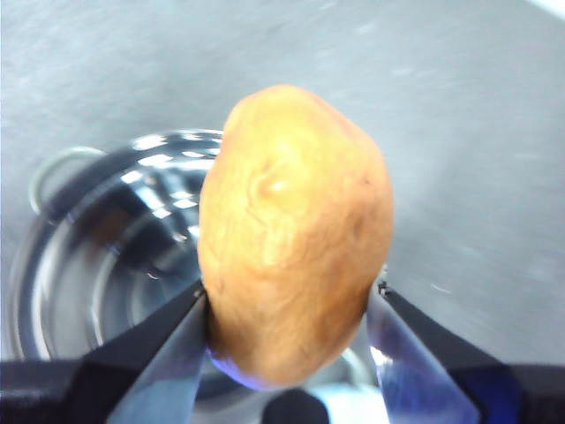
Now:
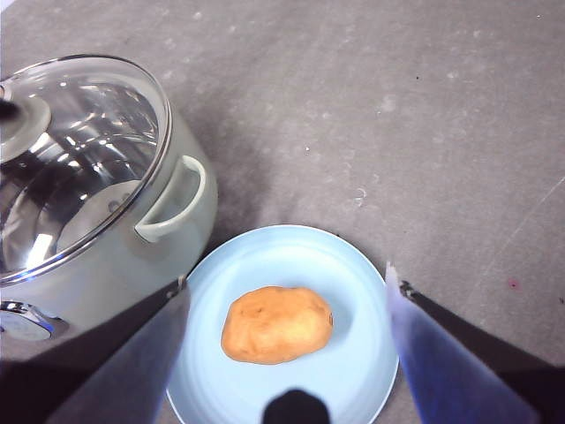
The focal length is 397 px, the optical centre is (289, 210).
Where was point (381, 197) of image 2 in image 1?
hidden
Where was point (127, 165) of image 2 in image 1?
hidden
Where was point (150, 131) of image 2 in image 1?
hidden
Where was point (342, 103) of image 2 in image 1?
[496, 243]
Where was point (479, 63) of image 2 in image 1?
out of view
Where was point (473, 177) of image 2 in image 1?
out of view
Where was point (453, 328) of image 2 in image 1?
on the gripper
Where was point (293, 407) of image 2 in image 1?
out of view
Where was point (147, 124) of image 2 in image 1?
hidden
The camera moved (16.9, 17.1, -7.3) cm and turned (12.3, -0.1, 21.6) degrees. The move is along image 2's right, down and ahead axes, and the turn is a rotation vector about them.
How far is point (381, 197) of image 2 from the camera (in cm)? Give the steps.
Match in image 1: hidden, so can't triangulate
Estimated depth ≈ 41.0 cm
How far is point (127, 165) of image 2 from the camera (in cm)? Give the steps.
Match in image 1: hidden, so can't triangulate
Estimated depth ≈ 45.0 cm
